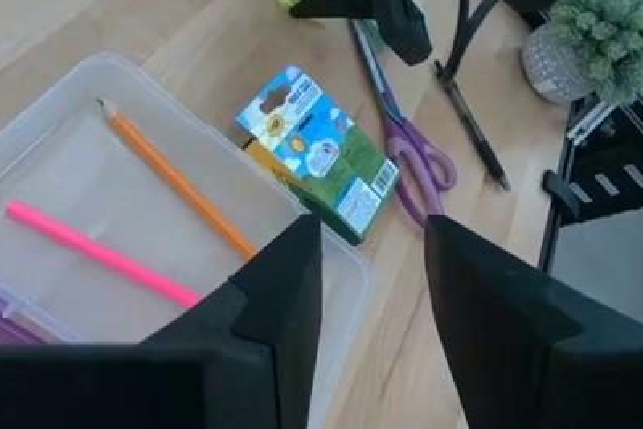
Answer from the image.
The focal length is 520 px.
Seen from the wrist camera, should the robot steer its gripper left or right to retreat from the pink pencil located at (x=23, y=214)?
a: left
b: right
b
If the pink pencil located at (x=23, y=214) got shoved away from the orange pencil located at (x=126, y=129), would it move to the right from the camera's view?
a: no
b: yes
a
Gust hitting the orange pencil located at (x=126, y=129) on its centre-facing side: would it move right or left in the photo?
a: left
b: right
a
